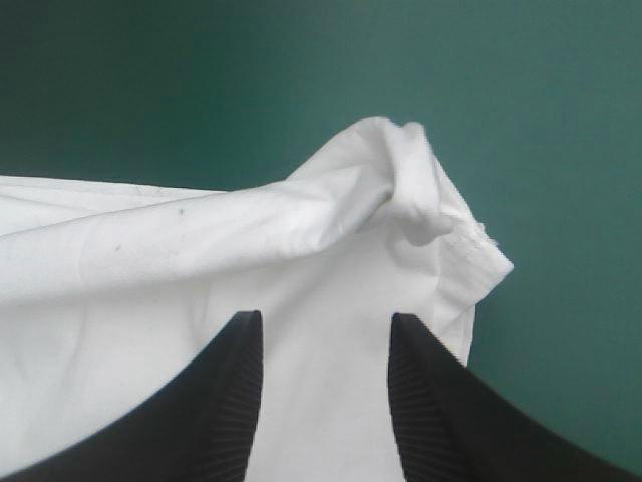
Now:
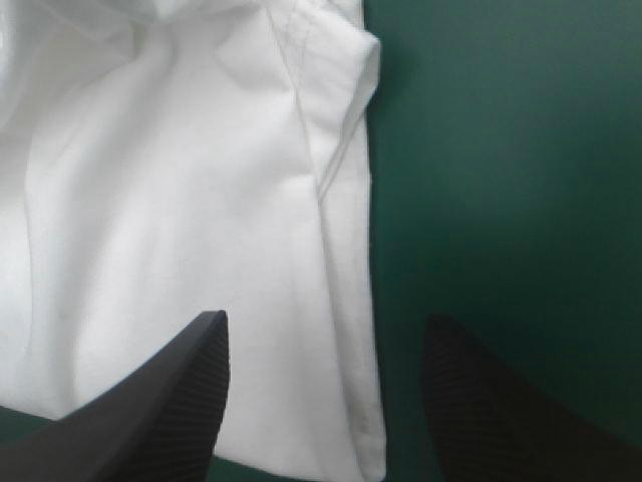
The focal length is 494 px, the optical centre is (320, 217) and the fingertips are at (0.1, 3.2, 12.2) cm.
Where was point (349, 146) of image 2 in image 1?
[462, 316]
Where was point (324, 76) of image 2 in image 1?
[473, 277]
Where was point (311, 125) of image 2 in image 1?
[442, 299]
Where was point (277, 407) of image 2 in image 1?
out of view
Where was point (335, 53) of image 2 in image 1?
[487, 267]
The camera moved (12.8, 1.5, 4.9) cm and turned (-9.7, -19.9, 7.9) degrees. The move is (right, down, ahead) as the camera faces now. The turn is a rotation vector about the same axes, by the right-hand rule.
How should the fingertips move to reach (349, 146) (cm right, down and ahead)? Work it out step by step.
In image 1: (462, 316)
Lens distortion: small
With the camera's turn undone = (462, 316) rotated by (9.7, 19.9, -7.9) degrees = (682, 204)
Disparity in x = 682 - 349 = 333 px
Pixels from centre = 682 - 320 = 362 px
Depth = (focal length * move right - pixels from centre * move ahead) / disparity = (494 * 12.8 - 362 * 4.9) / 333 = (6323.2 - 1773.8) / 333 = 4549.4 / 333 = 13.7 cm
Right of the camera = (x - centre x) * depth / focal length = (349 - 320) * 13.7 / 494 = 0.8 cm
Down from the camera = (y - centre y) * depth / focal length = (146 - 217) * 13.7 / 494 = -2.0 cm
From the fingertips = (right, down, depth) - fingertips = (0.8, -2.0, 13.7) - (0.1, 3.2, 12.2) = (0.7, -5.2, 1.5) cm
If I closed now, would that point be between the fingertips? no
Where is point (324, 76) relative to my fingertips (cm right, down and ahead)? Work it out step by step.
In image 1: (473, 277)
Lens distortion: small
With the camera's turn undone = (473, 277) rotated by (9.7, 19.9, -7.9) degrees = (695, 157)
Disparity in x = 695 - 324 = 371 px
Pixels from centre = 695 - 320 = 375 px
Depth = (focal length * move right - pixels from centre * move ahead) / disparity = (494 * 12.8 - 375 * 4.9) / 371 = (6323.2 - 1837.5) / 371 = 4485.7 / 371 = 12.1 cm
Right of the camera = (x - centre x) * depth / focal length = (324 - 320) * 12.1 / 494 = 0.1 cm
Down from the camera = (y - centre y) * depth / focal length = (76 - 217) * 12.1 / 494 = -3.5 cm
From the fingertips = (right, down, depth) - fingertips = (0.1, -3.5, 12.1) - (0.1, 3.2, 12.2) = (0.0, -6.7, -0.1) cm
If I closed now, would that point be between the fingertips? no
